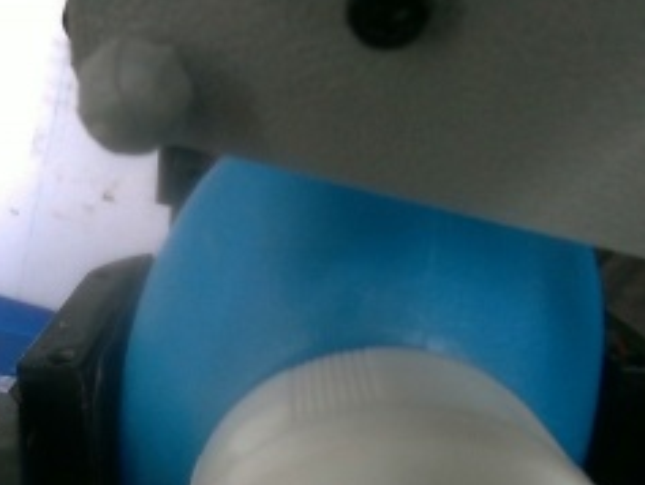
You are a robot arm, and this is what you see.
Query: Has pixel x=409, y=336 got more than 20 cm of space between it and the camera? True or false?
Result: false
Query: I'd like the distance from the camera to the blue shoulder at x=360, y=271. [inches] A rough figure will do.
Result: Around 3 in.
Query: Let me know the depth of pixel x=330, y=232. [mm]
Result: Estimated at 70 mm.
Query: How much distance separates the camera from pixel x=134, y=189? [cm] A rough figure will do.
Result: I'd say 34 cm.
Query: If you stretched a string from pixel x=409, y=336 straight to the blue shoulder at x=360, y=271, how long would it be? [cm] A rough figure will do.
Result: I'd say 1 cm.
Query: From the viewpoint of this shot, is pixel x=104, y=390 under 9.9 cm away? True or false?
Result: true
